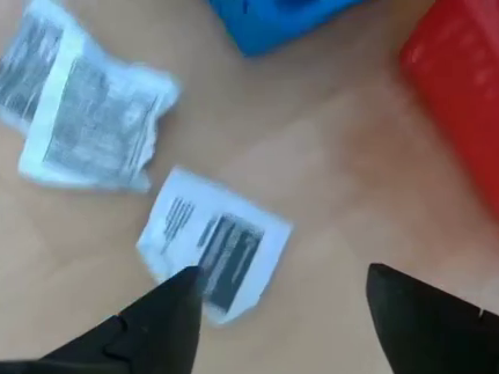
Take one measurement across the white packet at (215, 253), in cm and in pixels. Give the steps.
Actual size: about 5.6 cm
Edge pixels: (148, 216), (269, 282)
Size in the image = sqrt((269 - 148)^2 + (282 - 216)^2) = 138 px
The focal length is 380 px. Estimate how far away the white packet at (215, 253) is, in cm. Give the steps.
Distance from the camera = focal length * actual size / size in the image = 380 * 5.6 / 138 = 15.4 cm
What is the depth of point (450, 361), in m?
0.068
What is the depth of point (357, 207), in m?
0.168
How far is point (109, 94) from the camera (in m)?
0.137
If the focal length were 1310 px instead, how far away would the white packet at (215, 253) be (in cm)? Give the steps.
Distance from the camera = focal length * actual size / size in the image = 1310 * 5.6 / 138 = 53.2 cm
